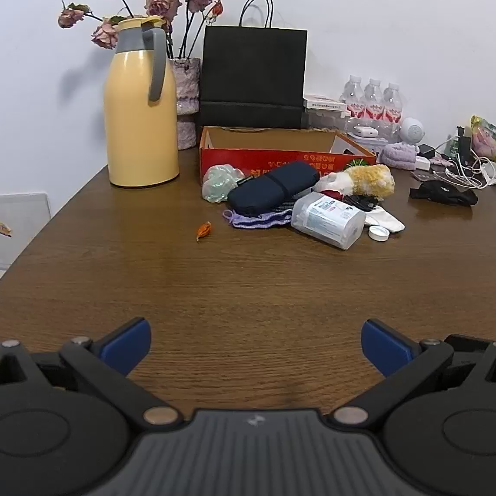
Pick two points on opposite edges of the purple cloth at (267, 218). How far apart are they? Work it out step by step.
Real size ≈ 8.8 cm
Edge pixels: (225, 219), (291, 218)
Size in pixels = √((291 - 225)² + (219 - 218)²) = 66 px
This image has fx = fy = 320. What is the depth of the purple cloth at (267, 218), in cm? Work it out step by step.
Distance = focal length · real size / size in pixels = 320 · 8.8 / 66 = 42.7 cm
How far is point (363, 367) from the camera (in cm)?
24.1
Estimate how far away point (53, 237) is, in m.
0.385
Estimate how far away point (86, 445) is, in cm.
4.5
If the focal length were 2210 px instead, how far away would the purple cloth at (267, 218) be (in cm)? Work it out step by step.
Distance = focal length · real size / size in pixels = 2210 · 8.8 / 66 = 294.7 cm
